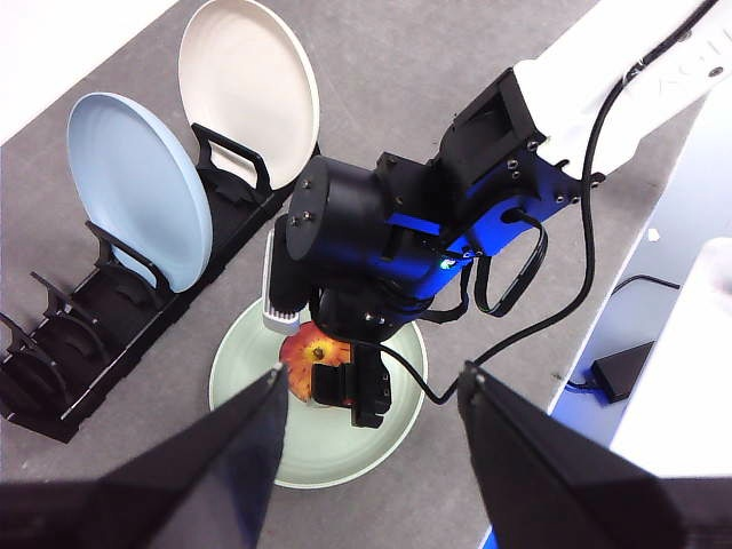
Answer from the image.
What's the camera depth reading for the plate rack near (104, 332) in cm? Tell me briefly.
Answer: The camera is separated from the plate rack near (104, 332) by 53.2 cm.
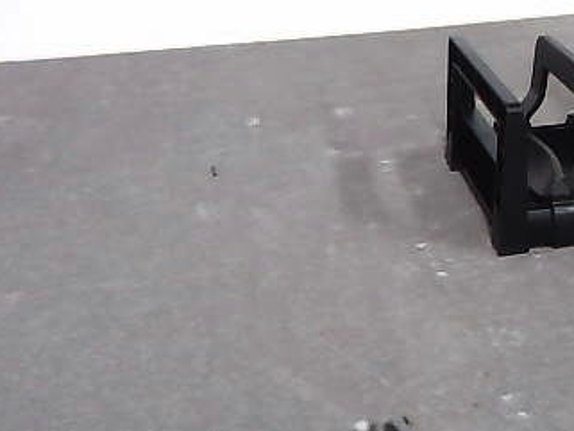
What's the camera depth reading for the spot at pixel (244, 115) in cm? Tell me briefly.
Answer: The camera is separated from the spot at pixel (244, 115) by 59.1 cm.
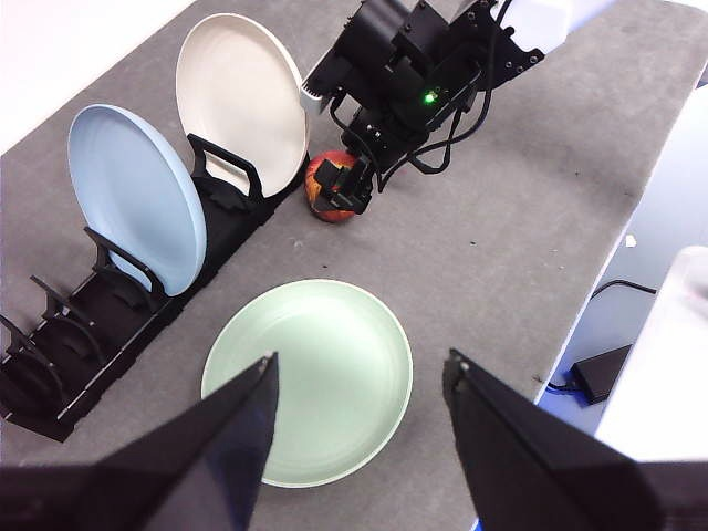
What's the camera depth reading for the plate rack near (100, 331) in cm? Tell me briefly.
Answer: The camera is separated from the plate rack near (100, 331) by 53.7 cm.
